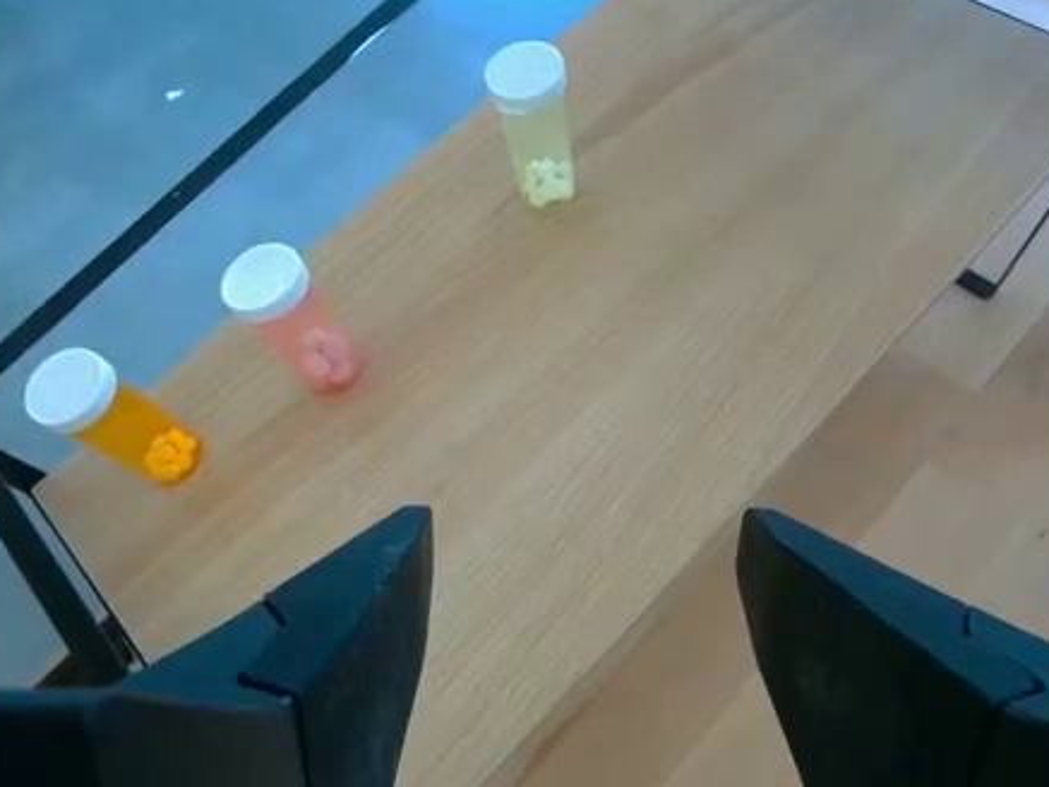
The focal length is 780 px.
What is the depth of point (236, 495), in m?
0.280
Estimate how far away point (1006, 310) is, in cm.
41.4
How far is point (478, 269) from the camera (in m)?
0.302
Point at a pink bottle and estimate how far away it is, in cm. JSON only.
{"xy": [270, 293], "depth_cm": 23.8}
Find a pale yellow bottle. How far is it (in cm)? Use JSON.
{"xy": [524, 68], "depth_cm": 25.9}
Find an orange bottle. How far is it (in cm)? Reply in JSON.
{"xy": [92, 409], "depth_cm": 23.6}
